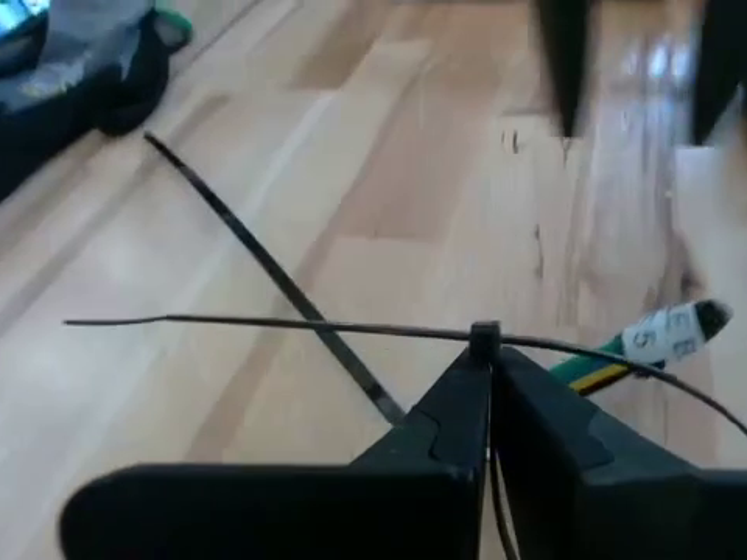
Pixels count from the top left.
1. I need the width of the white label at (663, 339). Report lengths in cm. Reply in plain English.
Close to 1.1 cm.
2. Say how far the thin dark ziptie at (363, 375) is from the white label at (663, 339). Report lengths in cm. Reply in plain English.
It comes to 8.7 cm.
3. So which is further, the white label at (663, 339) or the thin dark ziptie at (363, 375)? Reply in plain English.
The thin dark ziptie, by depth.
